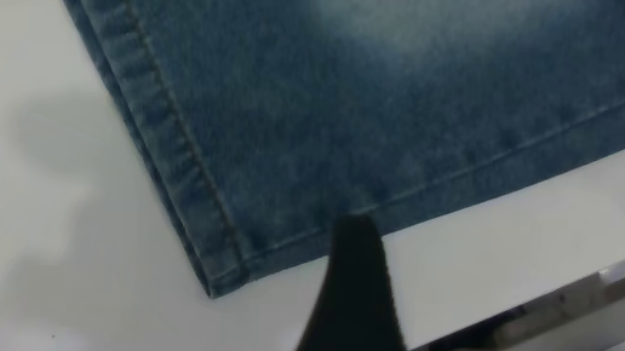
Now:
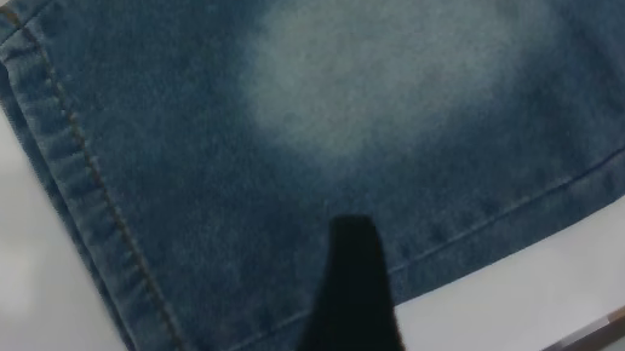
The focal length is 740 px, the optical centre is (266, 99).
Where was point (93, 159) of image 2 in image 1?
[147, 40]
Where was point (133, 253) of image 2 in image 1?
[186, 140]
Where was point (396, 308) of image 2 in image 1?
[457, 215]
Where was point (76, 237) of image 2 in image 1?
[129, 121]
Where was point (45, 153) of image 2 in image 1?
[98, 31]
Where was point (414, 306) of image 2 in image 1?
[477, 215]
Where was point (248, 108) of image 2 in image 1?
out of view
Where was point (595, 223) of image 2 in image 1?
out of view
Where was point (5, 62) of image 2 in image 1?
out of view
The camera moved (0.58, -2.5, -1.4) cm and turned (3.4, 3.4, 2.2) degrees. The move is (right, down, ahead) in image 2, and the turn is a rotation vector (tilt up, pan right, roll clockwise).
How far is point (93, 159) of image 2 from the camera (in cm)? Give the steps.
In image 1: (147, 40)
Lens distortion: small
Corrected for the turn = (147, 40) rotated by (-3.4, -3.4, -2.2) degrees = (101, 89)
Parallax in y = 89 - 159 = -70 px
Pixels from centre = 89 - 99 = -10 px
Depth = (focal length × move down - pixels from centre × move ahead) / parallax = (740 × (-2.5) - (-10) × (-1.4)) / (-70) = (-1850 - 14) / (-70) = -1864 / (-70) = 26.6 cm
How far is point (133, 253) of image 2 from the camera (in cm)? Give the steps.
In image 1: (186, 140)
Lens distortion: small
Corrected for the turn = (186, 140) rotated by (-3.4, -3.4, -2.2) degrees = (143, 189)
Parallax in y = 189 - 253 = -64 px
Pixels from centre = 189 - 99 = 90 px
Depth = (focal length × move down - pixels from centre × move ahead) / parallax = (740 × (-2.5) - 90 × (-1.4)) / (-64) = (-1850 - (-126)) / (-64) = -1724 / (-64) = 26.9 cm
